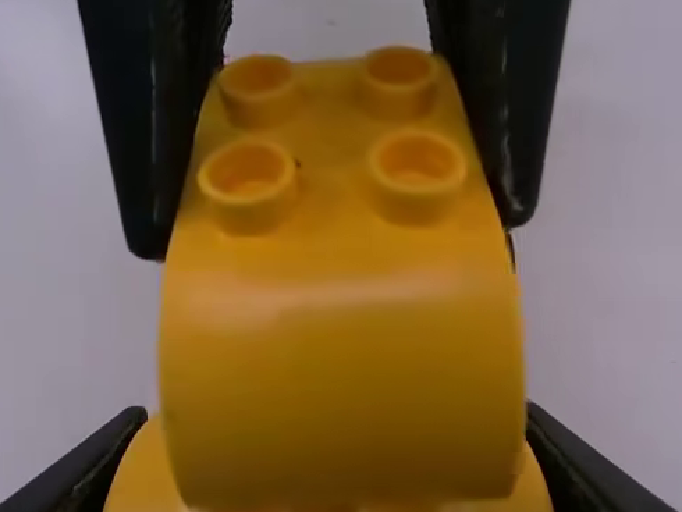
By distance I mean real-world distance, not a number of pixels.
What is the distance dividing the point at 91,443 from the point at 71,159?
9.4cm

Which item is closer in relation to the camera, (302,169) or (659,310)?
(302,169)

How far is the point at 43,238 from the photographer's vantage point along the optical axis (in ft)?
0.426

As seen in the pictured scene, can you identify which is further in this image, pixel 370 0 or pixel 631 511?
pixel 370 0

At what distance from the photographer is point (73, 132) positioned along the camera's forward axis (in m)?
0.151

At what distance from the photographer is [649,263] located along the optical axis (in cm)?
12.4

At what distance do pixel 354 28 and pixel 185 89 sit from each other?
0.433 feet

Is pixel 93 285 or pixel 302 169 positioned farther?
pixel 93 285

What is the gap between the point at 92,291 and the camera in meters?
0.121

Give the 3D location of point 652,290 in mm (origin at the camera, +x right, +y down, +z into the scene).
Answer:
(68, 7, 120)

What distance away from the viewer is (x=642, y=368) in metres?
0.110

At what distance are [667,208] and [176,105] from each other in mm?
123

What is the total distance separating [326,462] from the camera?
0.180ft

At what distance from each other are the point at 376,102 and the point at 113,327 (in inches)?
3.16

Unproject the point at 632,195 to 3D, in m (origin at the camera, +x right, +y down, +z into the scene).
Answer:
(0.072, -0.015, 0.135)

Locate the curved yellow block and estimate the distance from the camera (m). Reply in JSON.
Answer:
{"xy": [341, 354], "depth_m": 0.053}

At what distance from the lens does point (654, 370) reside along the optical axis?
0.109 m

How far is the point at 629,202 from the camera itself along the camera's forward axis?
13.4cm
